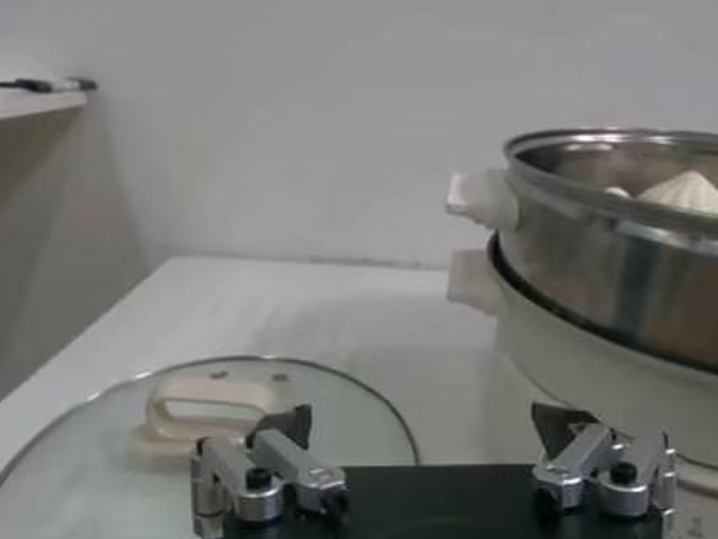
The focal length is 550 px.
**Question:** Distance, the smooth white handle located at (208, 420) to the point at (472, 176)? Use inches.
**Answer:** 9.7 in.

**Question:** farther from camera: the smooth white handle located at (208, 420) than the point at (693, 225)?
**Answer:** Yes.

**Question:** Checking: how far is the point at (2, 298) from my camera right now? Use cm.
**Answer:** 83.4 cm.

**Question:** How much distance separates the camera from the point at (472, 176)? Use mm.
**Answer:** 378 mm.

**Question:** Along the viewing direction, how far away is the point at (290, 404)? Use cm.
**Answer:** 45.3 cm.

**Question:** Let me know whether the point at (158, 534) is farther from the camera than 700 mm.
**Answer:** No.

